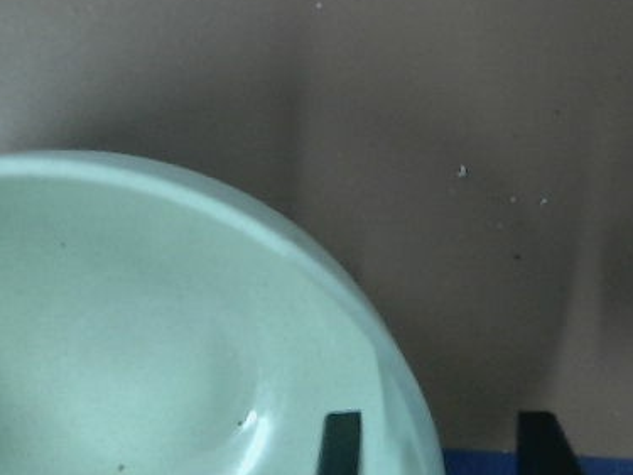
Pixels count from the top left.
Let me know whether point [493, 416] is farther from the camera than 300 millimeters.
No.

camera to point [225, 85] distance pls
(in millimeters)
~174 millimeters.

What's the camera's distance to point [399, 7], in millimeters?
~165 millimeters.

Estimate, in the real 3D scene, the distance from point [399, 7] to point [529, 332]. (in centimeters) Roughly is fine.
~8 centimeters.

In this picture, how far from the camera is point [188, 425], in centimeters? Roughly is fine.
~20 centimeters.

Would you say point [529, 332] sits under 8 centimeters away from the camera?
No.

